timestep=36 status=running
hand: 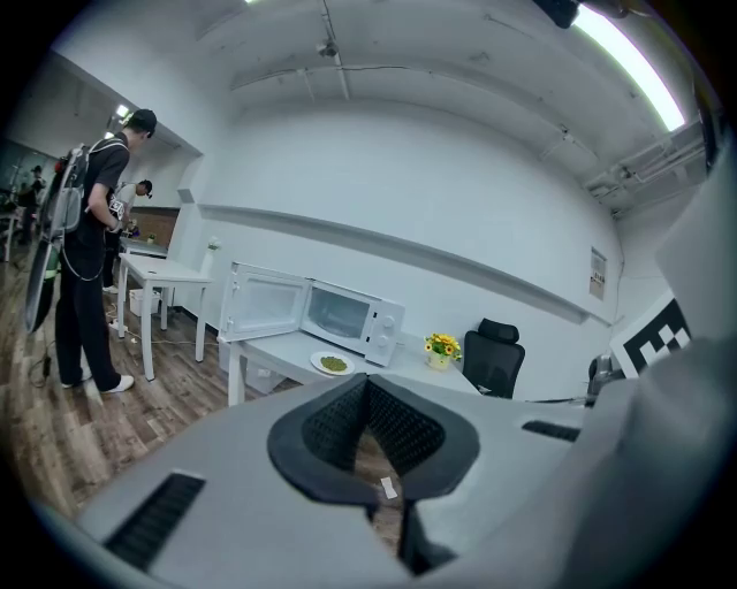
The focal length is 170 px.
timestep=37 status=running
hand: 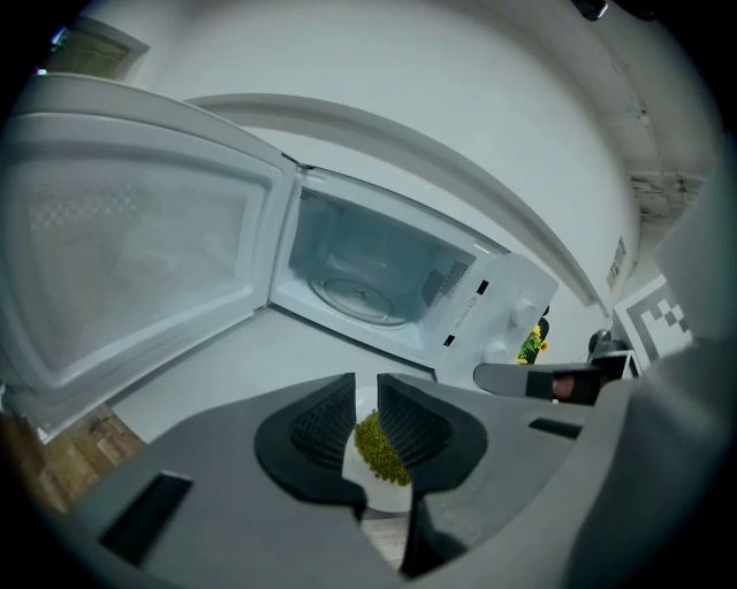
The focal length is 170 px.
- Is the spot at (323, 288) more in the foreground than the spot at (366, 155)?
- Yes.
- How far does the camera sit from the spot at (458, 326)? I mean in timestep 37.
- 0.26 m.
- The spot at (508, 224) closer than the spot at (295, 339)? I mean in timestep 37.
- No.
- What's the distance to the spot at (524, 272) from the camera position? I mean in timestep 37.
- Looks like 0.19 m.
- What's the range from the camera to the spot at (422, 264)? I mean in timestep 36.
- Close to 1.45 m.
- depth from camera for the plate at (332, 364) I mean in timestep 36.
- 0.55 m, roughly.
